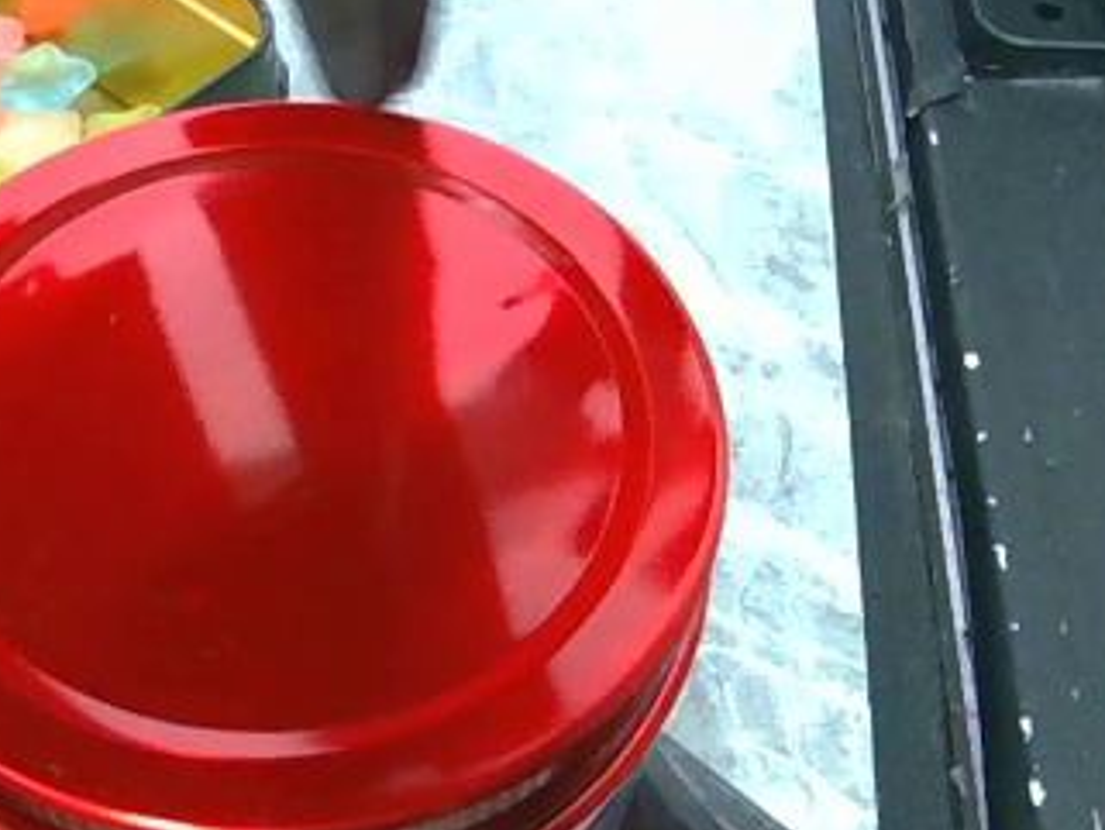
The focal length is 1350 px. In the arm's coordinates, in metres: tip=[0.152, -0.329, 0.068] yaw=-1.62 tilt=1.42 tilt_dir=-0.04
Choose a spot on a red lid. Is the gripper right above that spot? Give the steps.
Red lid: at (273, 456)
Where the gripper would land: (327, 754)
Offset right in the picture ≈ 0.001 m
Offset up in the picture ≈ -0.008 m (measured in the arm's xy plane; from this camera angle, the point appears above the landing spot)
Picture right, in the arm's axes = (cos(yaw), sin(yaw)) = (cos(-1.62), sin(-1.62)) = (-0.049, -0.999)
Picture up, in the arm's axes = (-sin(yaw), cos(yaw)) = (0.999, -0.049)
Move = offset right × picture right + offset up × picture up = 0.001 × (-0.049, -0.999) + (-0.008) × (0.999, -0.049) = (-0.008, -0.001) m
New position = tip + move = (0.152, -0.329) + (-0.008, -0.001) = (0.144, -0.330) m
Distance to move = √((-0.008)² + (-0.001)²) = 0.008 m
Lined up (within 0.02 m)? 0.008 < 0.02, so yes
